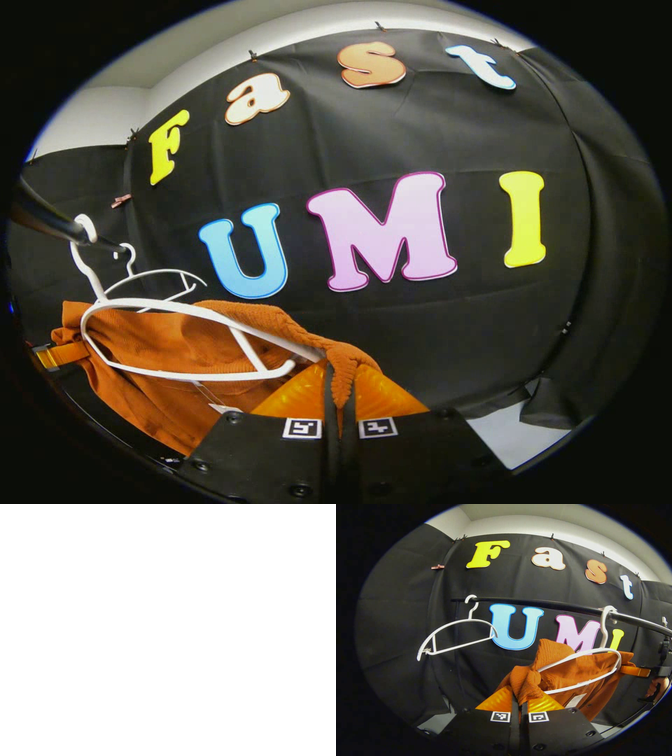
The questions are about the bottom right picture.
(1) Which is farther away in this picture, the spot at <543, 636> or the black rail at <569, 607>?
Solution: spot at <543, 636>
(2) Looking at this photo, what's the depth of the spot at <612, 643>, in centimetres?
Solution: 53.0
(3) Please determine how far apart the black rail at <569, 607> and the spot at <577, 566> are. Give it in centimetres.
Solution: 70.5
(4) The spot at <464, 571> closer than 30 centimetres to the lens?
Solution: no
